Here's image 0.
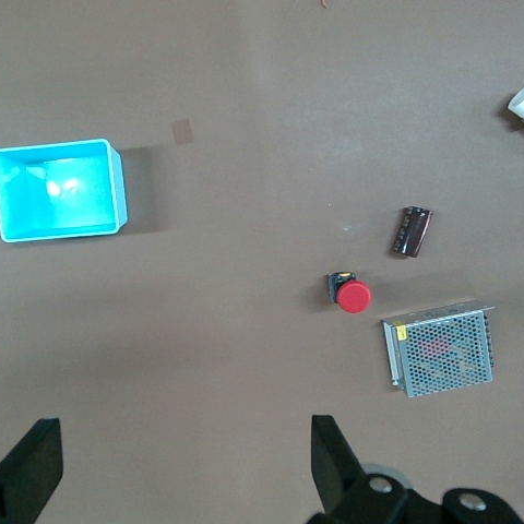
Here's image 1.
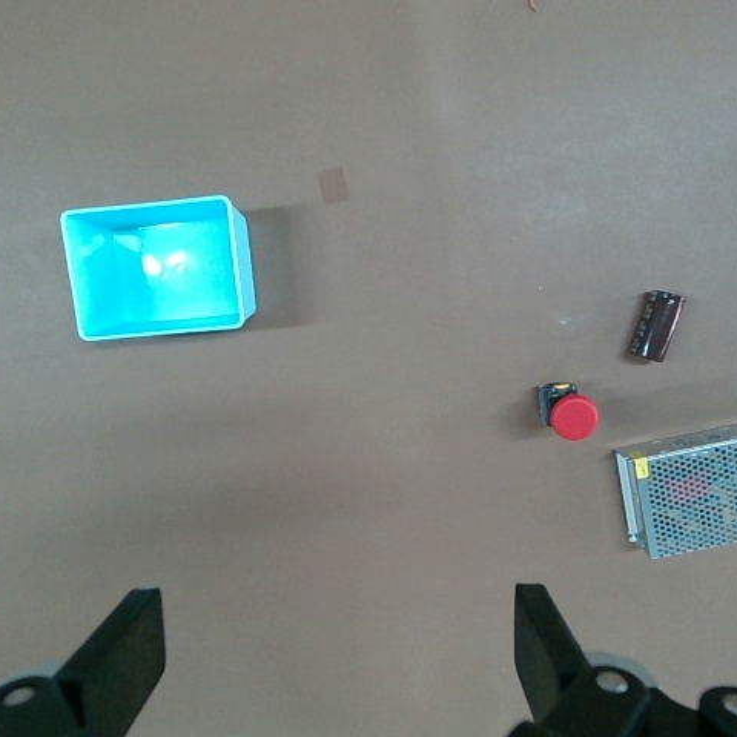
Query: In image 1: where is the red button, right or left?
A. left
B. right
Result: B
